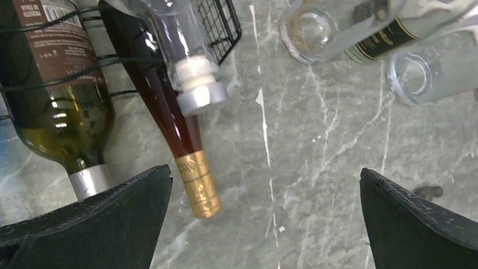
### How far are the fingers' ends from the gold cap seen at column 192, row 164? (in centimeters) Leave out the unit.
18

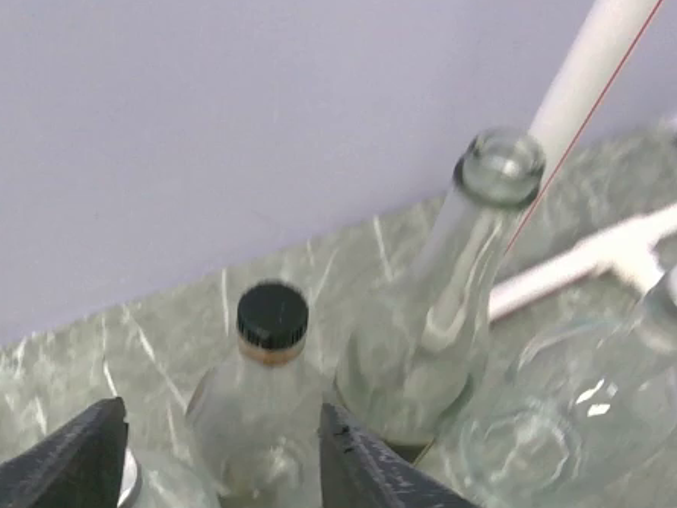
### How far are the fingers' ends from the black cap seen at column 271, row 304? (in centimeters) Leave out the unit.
12

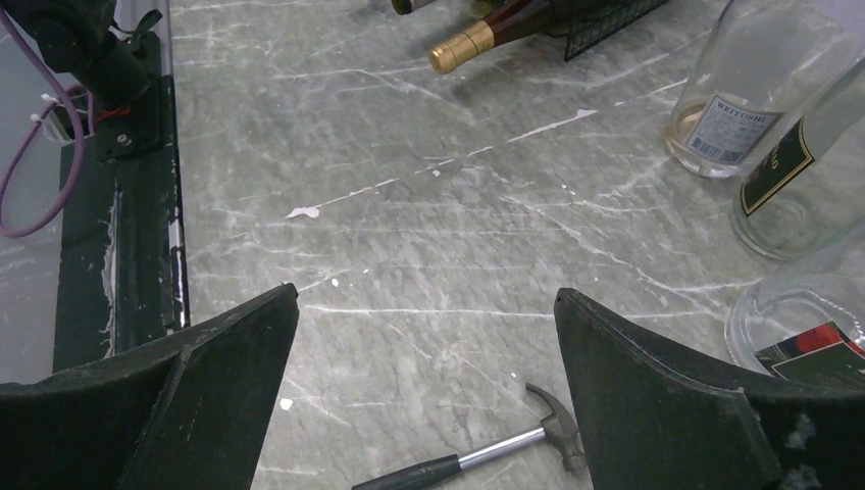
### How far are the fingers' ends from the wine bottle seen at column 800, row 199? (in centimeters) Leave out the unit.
30

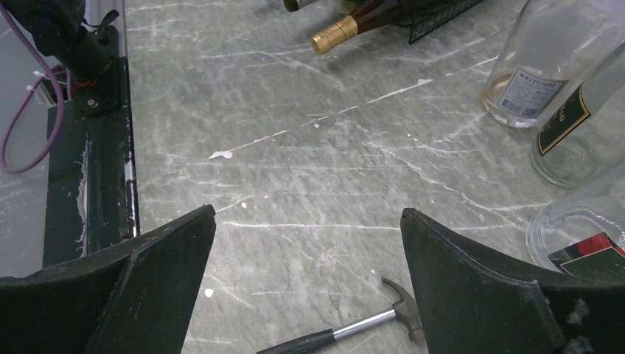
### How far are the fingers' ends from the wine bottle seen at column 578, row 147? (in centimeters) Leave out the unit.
30

